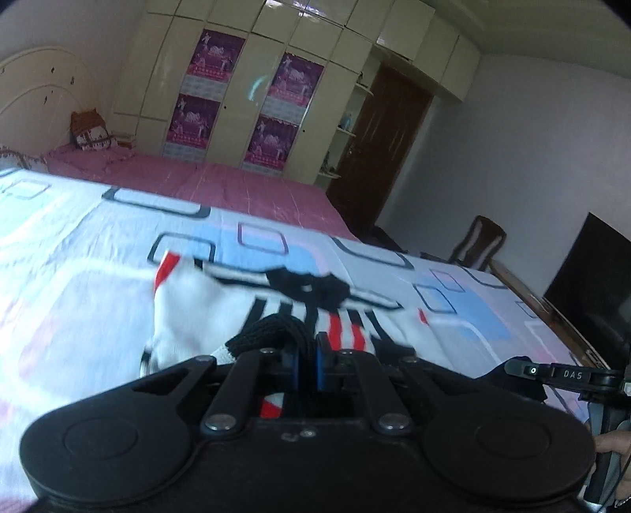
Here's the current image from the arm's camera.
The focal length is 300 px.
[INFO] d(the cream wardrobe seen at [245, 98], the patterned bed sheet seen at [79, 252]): 2.4m
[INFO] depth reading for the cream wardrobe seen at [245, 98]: 2.2m
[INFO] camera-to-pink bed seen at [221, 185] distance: 1.5m
